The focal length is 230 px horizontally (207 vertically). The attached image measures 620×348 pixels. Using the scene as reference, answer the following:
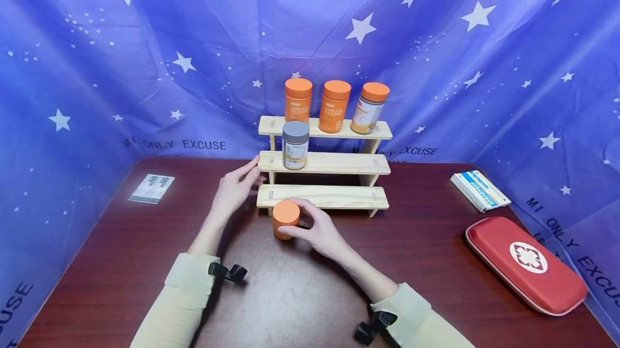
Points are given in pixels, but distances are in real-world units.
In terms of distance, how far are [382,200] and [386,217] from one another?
0.062 meters

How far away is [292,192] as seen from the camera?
0.521m

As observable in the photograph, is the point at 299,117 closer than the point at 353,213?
Yes

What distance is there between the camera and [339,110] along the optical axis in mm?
453

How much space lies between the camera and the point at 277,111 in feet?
1.772

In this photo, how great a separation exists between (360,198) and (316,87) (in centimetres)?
28.9

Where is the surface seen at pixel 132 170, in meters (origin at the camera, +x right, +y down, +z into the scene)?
(-0.455, -0.012, 0.588)

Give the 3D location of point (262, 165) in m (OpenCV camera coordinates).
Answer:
(-0.098, -0.022, 0.495)

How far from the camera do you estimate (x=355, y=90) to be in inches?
19.41

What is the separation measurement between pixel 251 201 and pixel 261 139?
192 millimetres

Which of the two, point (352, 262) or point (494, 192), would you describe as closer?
point (352, 262)

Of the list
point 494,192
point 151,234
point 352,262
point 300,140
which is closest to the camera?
point 352,262

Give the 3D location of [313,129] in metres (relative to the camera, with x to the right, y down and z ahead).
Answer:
(0.014, -0.110, 0.505)

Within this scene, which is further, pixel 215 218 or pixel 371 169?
pixel 371 169

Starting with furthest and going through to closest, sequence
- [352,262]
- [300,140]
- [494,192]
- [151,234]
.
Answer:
[494,192] → [151,234] → [300,140] → [352,262]

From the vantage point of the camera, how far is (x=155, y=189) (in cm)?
55.7

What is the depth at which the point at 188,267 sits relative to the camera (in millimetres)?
351

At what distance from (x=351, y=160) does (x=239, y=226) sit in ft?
1.016

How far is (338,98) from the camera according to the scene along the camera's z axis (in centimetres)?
43.8

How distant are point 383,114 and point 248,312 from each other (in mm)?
559

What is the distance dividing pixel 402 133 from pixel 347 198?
0.807 feet

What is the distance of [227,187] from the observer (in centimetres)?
43.4

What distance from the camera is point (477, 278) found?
0.468 metres
